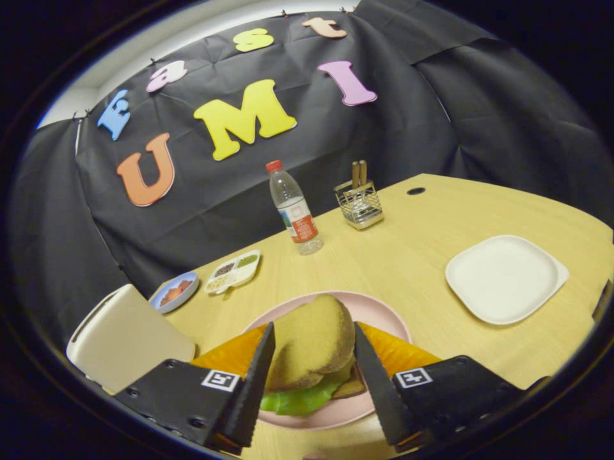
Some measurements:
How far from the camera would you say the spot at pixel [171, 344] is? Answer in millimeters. about 198 mm
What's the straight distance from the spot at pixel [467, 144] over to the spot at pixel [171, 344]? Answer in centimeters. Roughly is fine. about 122 cm
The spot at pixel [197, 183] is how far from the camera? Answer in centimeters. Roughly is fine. about 71 cm
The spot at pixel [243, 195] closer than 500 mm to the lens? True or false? false
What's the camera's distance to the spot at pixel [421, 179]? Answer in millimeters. about 653 mm
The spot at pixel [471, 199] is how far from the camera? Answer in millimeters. about 356 mm
